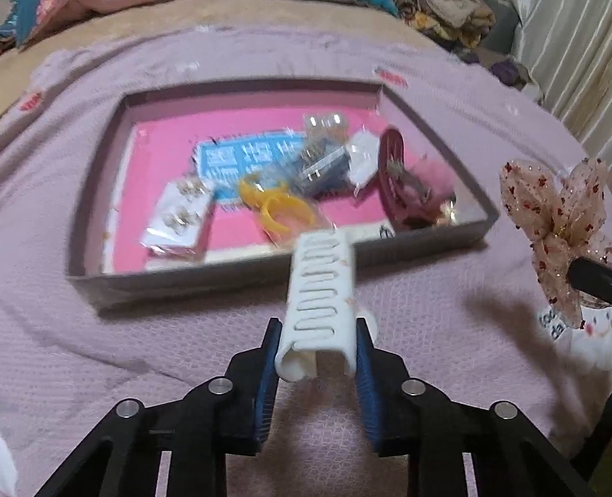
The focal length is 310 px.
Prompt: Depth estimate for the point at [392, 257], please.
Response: 19.9 centimeters

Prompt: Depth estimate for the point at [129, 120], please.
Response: 26.5 centimeters

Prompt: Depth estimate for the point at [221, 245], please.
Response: 20.0 centimeters

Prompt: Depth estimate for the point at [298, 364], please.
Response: 10.3 centimeters

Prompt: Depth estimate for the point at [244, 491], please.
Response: 11.9 centimeters

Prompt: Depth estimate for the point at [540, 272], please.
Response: 13.8 centimeters

